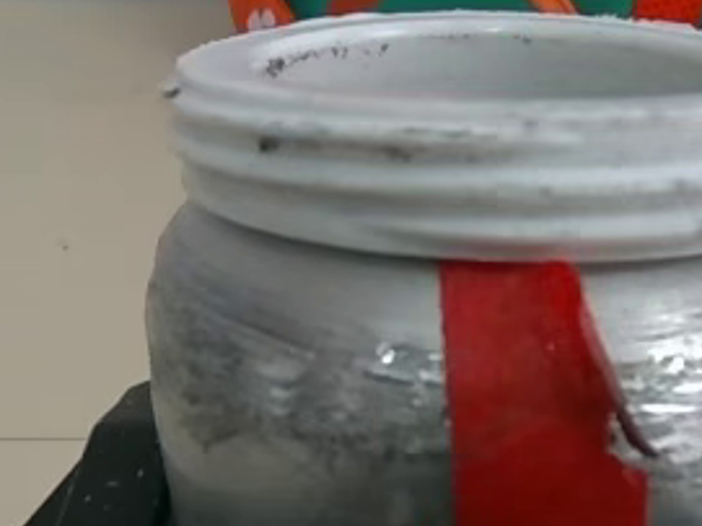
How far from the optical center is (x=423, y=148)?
54 mm

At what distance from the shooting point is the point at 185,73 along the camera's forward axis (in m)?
0.063

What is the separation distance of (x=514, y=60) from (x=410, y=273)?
35 mm

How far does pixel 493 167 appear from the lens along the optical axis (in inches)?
2.12

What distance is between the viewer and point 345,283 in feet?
0.187

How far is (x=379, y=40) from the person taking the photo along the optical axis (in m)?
0.083

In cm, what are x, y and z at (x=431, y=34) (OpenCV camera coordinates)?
(0.7, -1.9, 8.5)

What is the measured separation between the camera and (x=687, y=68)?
3.08 inches

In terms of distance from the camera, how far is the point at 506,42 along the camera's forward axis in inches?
3.35

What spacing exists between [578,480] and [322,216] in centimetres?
2.0

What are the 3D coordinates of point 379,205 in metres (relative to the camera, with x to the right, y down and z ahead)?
(0.002, -0.003, 0.055)

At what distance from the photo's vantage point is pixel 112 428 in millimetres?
76

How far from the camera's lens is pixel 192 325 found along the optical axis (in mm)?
61

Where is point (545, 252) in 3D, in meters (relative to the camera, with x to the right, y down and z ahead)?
(0.011, -0.001, 0.056)

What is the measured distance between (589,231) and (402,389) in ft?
0.043

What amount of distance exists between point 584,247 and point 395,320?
0.036 feet
